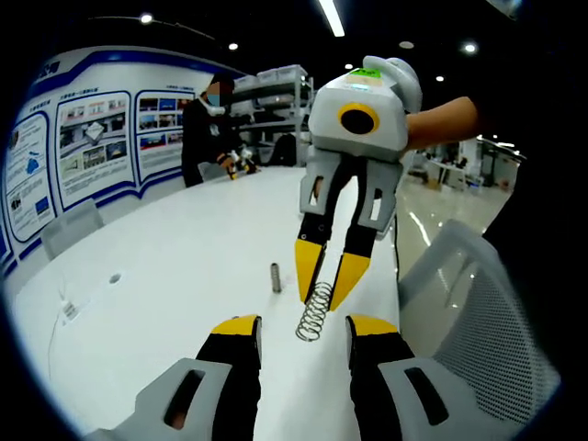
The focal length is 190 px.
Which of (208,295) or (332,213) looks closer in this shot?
(332,213)

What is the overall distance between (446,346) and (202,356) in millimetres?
290

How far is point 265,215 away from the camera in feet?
2.13

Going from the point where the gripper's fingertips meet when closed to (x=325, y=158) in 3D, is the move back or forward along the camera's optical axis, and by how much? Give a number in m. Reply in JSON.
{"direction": "forward", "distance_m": 0.042}

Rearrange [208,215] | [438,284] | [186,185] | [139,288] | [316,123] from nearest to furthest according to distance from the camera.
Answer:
1. [316,123]
2. [438,284]
3. [139,288]
4. [208,215]
5. [186,185]

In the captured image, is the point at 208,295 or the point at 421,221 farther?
the point at 421,221

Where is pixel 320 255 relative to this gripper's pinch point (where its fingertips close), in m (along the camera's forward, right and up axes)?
(0.028, 0.012, 0.036)

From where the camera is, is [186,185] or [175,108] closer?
[186,185]

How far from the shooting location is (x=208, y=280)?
0.34 metres

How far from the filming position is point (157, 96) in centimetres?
143.2

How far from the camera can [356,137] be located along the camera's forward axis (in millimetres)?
127

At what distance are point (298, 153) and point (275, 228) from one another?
1.73 metres

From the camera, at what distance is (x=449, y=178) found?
3.78m

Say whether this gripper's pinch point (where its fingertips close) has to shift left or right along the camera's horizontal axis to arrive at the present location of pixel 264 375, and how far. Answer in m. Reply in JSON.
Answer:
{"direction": "left", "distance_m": 0.048}

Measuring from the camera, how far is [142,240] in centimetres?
48.4

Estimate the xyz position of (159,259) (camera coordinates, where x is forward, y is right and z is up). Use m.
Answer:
(0.397, -0.359, -0.088)

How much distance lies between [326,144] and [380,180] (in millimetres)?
53

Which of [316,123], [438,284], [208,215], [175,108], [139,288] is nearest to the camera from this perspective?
[316,123]

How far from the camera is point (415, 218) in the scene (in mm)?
2413

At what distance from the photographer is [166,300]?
0.28m

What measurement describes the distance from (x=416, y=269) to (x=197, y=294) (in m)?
0.41

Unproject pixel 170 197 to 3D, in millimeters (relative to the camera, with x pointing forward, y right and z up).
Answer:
(937, -749, 157)

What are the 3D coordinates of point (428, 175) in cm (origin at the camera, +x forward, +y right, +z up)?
(412.4, 332.8, 129.9)

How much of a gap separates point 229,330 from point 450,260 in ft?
1.01

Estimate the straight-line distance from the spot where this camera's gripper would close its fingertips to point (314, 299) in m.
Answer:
0.03

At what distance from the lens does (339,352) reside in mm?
215

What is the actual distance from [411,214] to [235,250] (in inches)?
108.61
